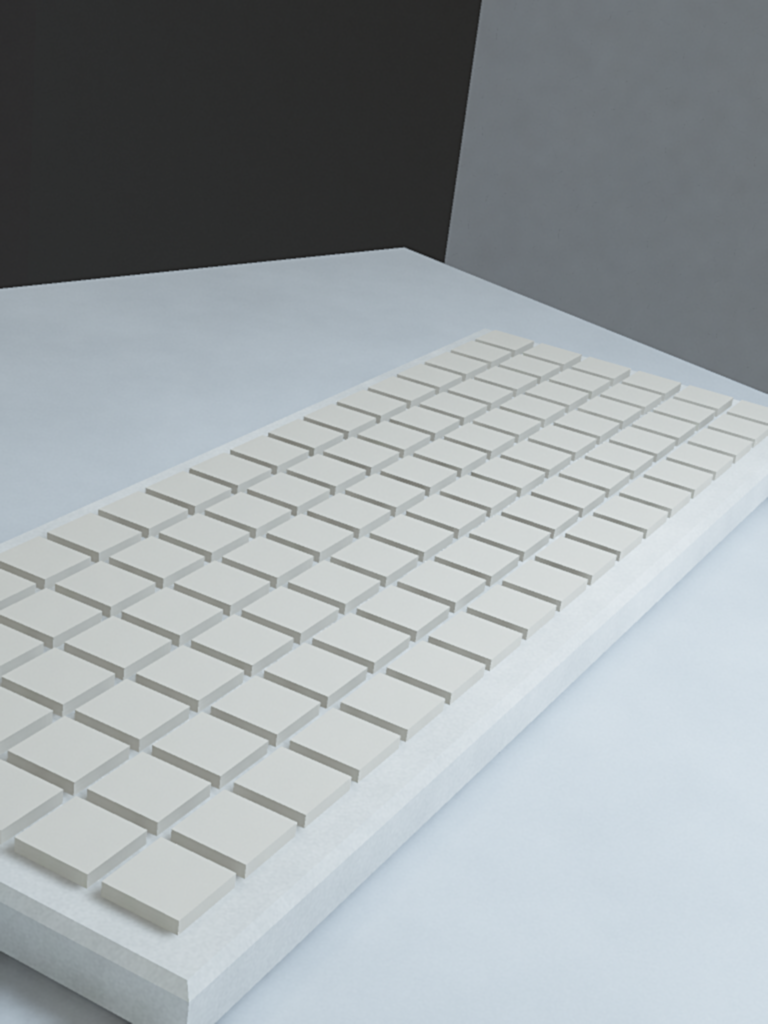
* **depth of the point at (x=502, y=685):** 34cm
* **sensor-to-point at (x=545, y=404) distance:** 51cm
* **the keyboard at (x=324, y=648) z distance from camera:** 35cm
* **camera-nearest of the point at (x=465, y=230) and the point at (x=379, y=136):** the point at (x=379, y=136)
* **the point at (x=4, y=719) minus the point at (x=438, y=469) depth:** -14cm
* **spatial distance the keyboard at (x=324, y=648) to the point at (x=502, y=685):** 4cm
